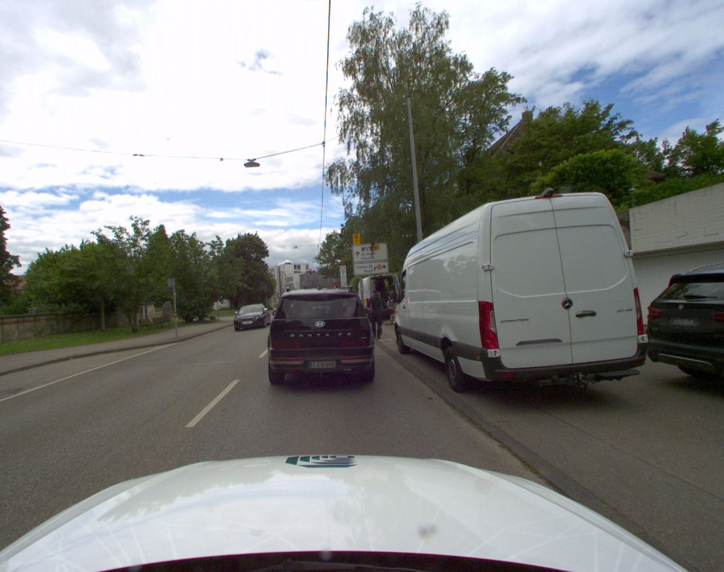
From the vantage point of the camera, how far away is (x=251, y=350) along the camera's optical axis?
40.6 ft

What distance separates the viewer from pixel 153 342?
17.6 metres

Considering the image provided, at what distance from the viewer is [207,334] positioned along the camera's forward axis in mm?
22357

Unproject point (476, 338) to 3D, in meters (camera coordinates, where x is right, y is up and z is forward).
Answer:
(1.41, -0.66, 5.55)

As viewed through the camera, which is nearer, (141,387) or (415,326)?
(141,387)

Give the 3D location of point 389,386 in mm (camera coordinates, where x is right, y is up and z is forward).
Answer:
(423, -1674, 7186)

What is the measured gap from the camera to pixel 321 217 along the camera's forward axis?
2472 centimetres

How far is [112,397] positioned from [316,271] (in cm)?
6264

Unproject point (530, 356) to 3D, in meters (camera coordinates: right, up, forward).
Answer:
(1.97, -0.84, 5.30)

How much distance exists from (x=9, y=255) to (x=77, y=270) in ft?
108

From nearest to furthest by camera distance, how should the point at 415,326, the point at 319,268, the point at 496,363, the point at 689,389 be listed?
the point at 496,363 → the point at 689,389 → the point at 415,326 → the point at 319,268

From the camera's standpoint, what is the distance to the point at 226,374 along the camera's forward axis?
8.40 metres

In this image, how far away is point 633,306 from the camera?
5.46m

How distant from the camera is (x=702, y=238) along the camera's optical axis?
11174mm

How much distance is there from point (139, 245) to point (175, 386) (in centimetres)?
1753

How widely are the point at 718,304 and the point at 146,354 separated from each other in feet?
47.0

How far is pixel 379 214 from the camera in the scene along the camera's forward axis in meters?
23.6

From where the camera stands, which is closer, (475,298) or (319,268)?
(475,298)

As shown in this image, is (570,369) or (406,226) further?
(406,226)

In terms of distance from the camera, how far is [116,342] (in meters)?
18.2

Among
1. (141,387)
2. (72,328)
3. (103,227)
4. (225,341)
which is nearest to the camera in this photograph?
(141,387)

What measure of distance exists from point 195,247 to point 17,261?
29.6m

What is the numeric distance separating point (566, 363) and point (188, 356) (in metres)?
9.93
